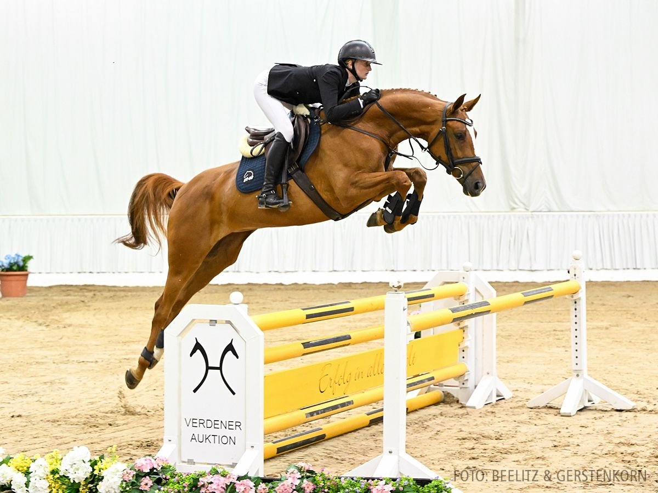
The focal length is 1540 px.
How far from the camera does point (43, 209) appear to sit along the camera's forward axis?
72.7 ft

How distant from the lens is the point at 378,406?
9352mm

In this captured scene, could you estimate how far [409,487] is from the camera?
4746 mm

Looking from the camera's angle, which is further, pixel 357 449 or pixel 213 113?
pixel 213 113

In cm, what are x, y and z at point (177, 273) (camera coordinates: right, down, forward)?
(-85, 15, 870)

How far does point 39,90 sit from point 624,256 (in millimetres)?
8586

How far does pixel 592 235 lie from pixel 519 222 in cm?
98

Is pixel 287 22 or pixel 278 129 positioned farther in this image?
pixel 287 22

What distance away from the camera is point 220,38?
21.7m

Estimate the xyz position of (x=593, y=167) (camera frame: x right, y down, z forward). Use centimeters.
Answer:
(352, -105, 2056)

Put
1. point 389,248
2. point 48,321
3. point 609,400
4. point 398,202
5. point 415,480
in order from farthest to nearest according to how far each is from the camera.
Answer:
1. point 389,248
2. point 48,321
3. point 609,400
4. point 398,202
5. point 415,480

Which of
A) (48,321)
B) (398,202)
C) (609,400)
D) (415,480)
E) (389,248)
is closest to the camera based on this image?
(415,480)

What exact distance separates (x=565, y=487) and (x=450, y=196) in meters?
15.4

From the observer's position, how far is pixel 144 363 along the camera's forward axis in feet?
26.9

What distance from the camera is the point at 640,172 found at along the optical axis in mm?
20516

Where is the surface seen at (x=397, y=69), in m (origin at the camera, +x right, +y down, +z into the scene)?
(0.94, -2.43, 21.17)

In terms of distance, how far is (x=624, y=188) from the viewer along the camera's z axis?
2047 cm

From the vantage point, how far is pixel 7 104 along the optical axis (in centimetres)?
2233

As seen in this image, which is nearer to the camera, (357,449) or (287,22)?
(357,449)

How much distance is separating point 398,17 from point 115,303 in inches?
228

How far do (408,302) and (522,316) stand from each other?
8.66 m

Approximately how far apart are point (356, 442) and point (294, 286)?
1331cm

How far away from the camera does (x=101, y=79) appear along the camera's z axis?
71.9 feet
